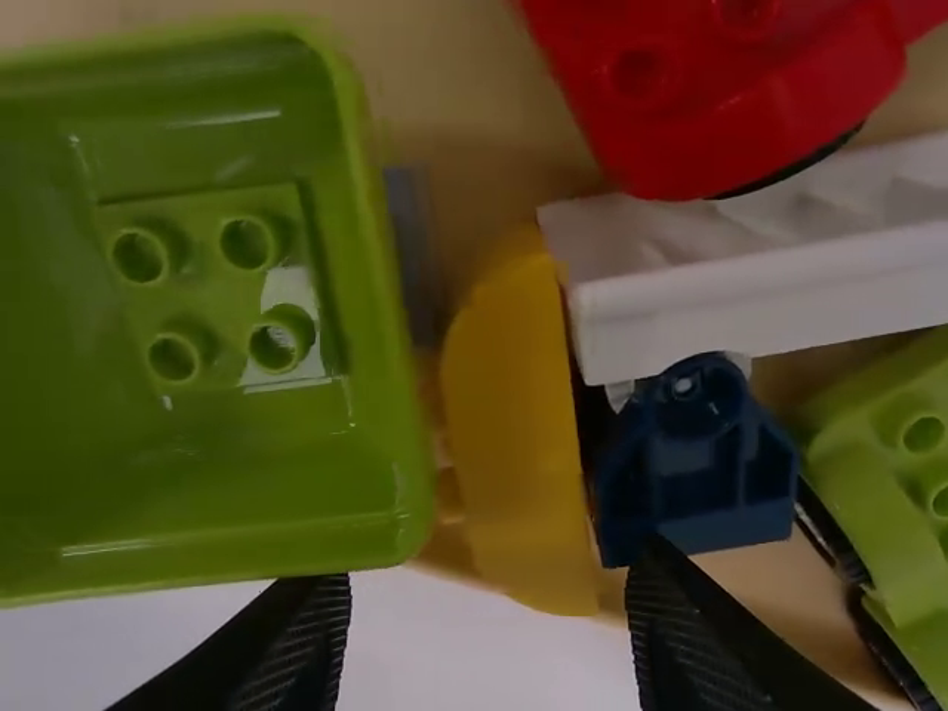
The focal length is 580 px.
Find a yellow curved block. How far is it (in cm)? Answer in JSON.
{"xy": [505, 362], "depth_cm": 8.5}
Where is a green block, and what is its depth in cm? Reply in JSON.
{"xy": [252, 252], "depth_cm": 9.2}
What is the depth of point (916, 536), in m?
0.102
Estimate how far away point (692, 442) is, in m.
0.088
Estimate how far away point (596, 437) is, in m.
0.095
